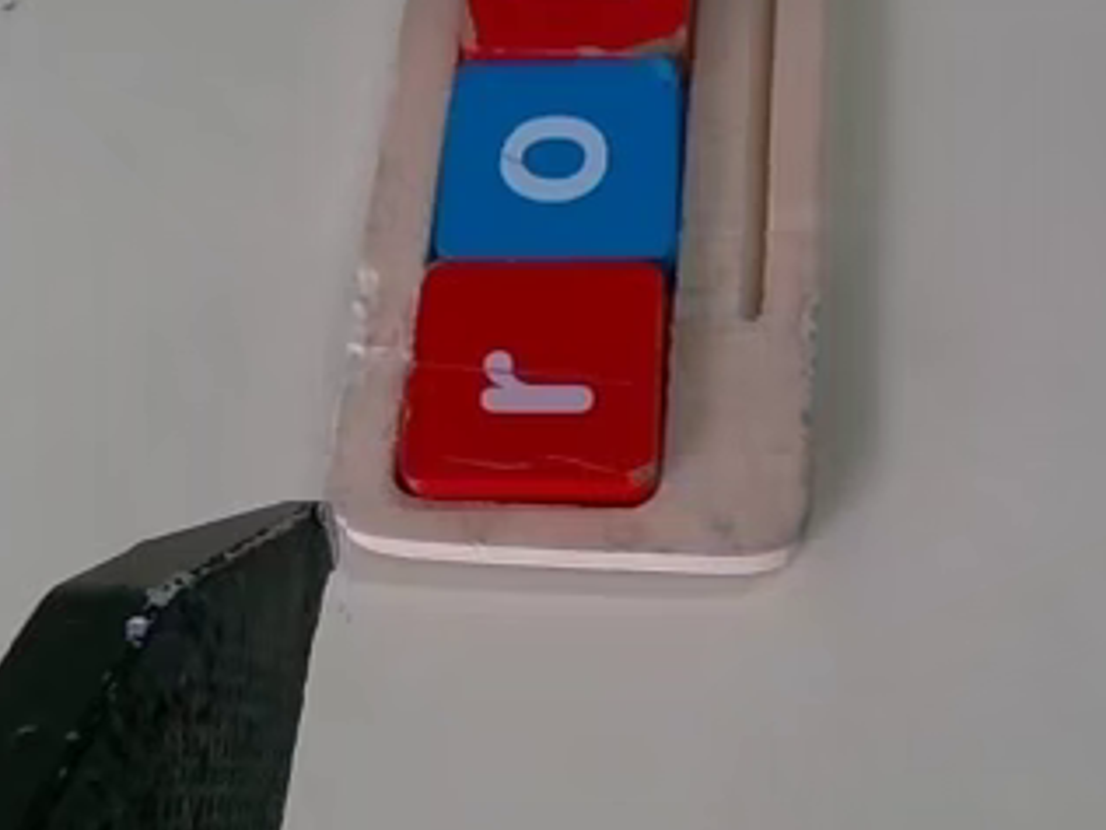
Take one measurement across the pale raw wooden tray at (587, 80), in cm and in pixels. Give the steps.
Actual size ≈ 5.9 cm
Edge pixels: (397, 71), (820, 93)
Apparent size = √((820 − 397)² + (93 − 71)²) = 424 px
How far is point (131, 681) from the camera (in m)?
0.071
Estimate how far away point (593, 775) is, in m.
0.165
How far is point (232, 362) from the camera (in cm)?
18.5
